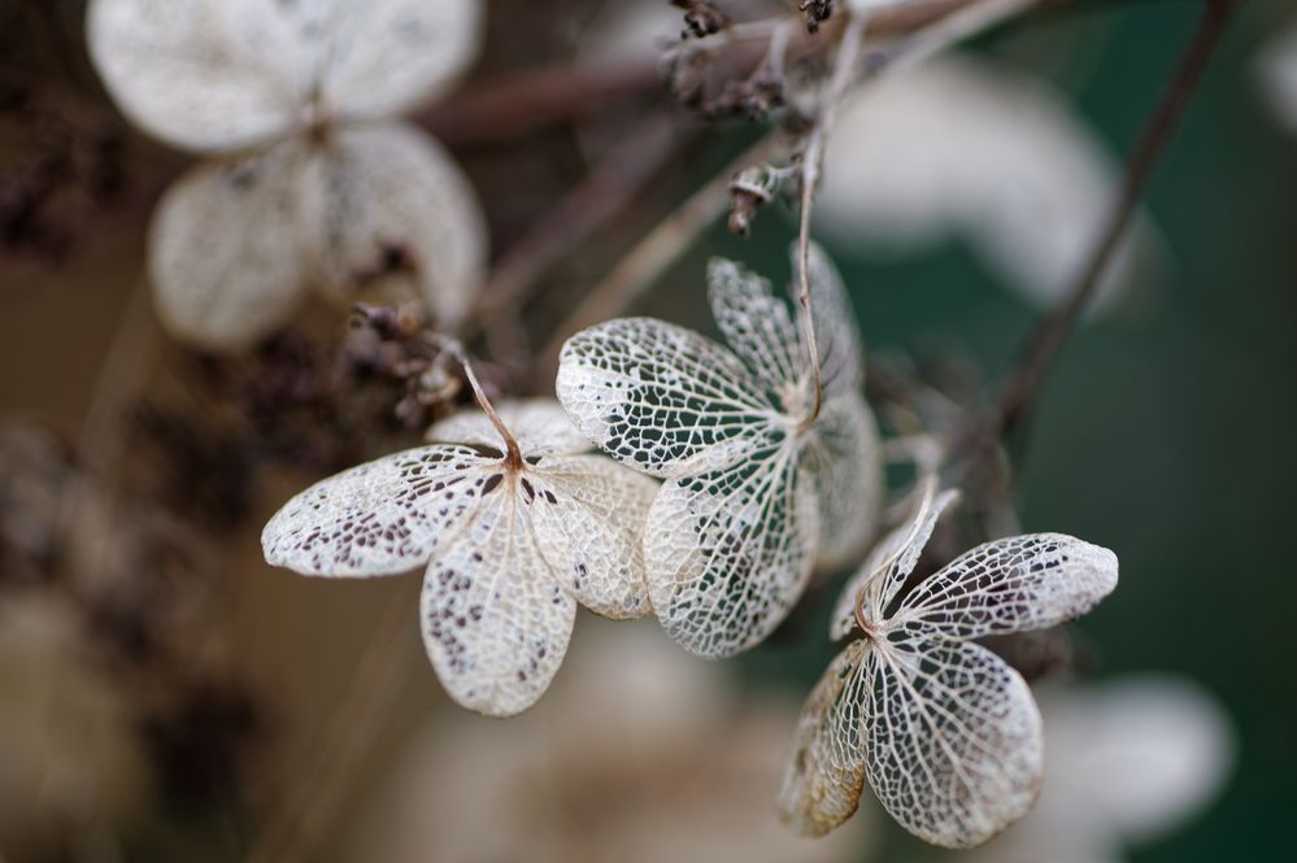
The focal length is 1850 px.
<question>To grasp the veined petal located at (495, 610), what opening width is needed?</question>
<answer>approximately 0.011 metres</answer>
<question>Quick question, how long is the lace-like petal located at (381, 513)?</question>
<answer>approximately 0.017 metres</answer>
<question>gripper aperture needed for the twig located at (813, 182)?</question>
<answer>approximately 0.001 metres</answer>
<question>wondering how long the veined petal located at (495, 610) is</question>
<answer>approximately 0.016 metres</answer>
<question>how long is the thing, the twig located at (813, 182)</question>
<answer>approximately 0.031 metres</answer>
